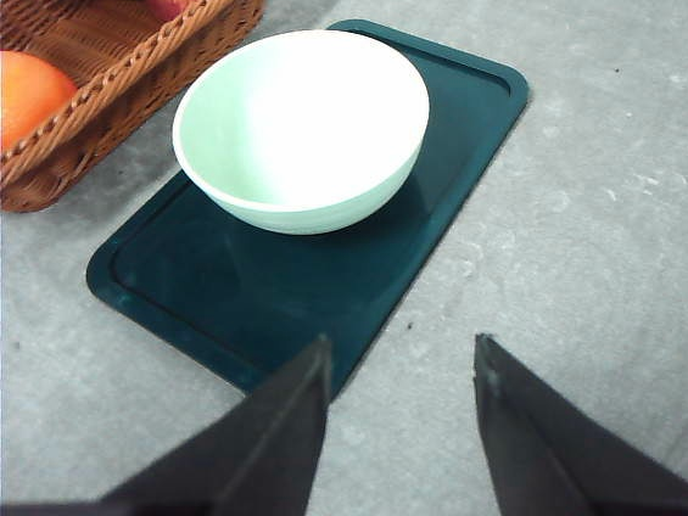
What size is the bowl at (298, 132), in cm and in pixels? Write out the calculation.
True size ≈ 12.5 cm
Edges: (173, 132), (424, 132)
Size in pixels = 424 - 173 = 251 px
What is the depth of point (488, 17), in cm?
42.9
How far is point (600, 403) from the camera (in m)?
0.259
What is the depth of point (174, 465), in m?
0.074
